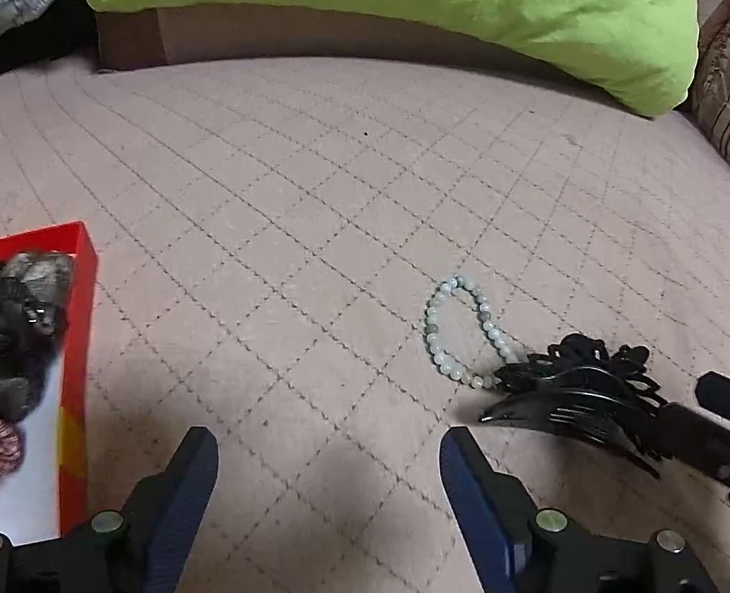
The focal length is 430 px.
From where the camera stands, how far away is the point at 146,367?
18.4cm

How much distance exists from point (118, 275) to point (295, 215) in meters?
0.111

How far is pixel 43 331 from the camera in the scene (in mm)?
144

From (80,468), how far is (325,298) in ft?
0.472

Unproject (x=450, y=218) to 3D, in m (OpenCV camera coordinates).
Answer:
(0.055, -0.050, 0.271)

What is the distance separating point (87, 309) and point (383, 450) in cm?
16.1

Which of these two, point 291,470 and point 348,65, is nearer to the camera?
point 291,470

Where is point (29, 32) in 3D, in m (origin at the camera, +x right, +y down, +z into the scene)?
(-0.411, -0.349, 0.348)

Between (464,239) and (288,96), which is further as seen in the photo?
(288,96)

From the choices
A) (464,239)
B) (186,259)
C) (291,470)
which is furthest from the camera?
(464,239)

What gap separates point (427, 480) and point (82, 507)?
0.145m

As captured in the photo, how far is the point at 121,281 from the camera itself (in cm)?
21.1

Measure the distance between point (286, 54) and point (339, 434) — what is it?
421 millimetres

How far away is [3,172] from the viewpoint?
0.868 ft

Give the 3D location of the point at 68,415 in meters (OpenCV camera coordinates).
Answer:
(-0.118, 0.046, 0.139)

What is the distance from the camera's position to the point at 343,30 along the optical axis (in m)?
0.405

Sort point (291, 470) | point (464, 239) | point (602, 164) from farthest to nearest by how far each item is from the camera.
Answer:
point (602, 164)
point (464, 239)
point (291, 470)

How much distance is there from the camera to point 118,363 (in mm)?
182

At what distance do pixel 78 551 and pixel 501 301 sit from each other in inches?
8.88

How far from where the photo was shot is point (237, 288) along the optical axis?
21.8 centimetres

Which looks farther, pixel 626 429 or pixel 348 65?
pixel 348 65

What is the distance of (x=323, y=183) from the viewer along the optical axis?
10.88 inches

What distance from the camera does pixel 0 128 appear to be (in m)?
0.303
